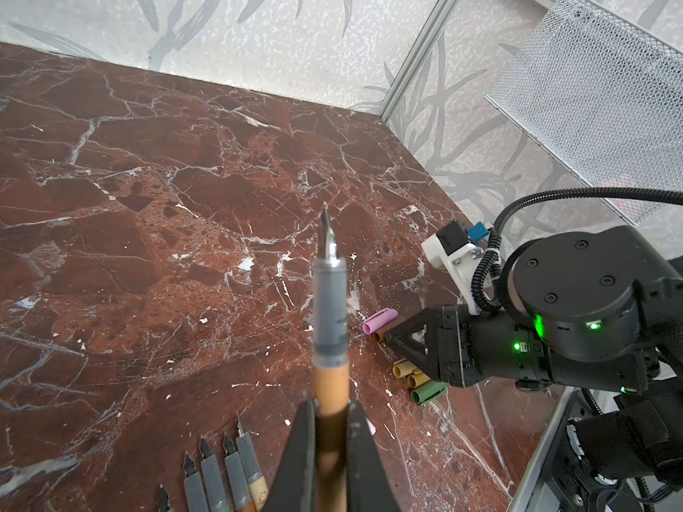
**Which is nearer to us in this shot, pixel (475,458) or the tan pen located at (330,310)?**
the tan pen located at (330,310)

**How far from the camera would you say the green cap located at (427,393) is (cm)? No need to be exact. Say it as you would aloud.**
thirty-two centimetres

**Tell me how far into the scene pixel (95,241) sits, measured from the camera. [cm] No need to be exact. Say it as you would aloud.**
twenty-six centimetres

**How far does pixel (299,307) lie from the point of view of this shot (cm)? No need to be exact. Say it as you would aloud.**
thirty-two centimetres

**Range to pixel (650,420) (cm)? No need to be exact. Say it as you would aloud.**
thirty-two centimetres

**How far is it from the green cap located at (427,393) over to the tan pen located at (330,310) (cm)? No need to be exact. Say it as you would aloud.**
twenty-eight centimetres

